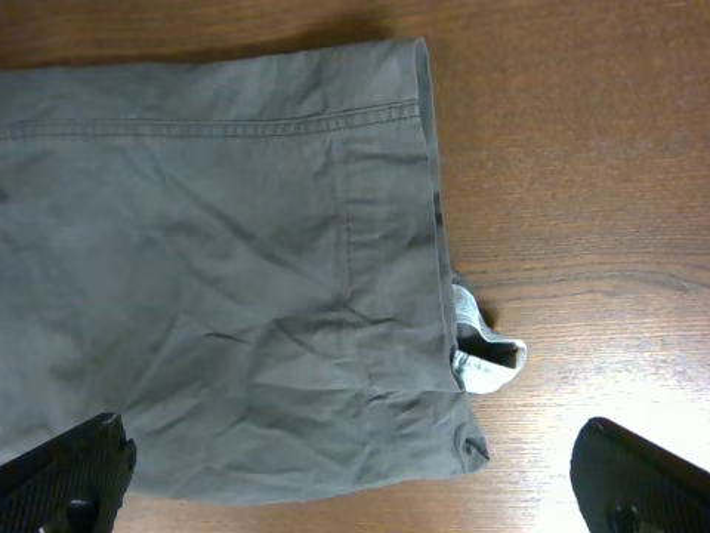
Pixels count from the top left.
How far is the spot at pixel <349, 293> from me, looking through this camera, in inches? Somewhere near 12.7 in.
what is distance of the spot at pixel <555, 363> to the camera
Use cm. 31.7 cm from the camera.
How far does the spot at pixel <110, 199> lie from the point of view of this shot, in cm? 33.1 cm.
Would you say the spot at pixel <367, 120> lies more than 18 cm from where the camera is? yes
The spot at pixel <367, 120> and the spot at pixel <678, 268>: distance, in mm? Looks like 217 mm.
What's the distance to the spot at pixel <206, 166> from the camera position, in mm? Its depth is about 321 mm.
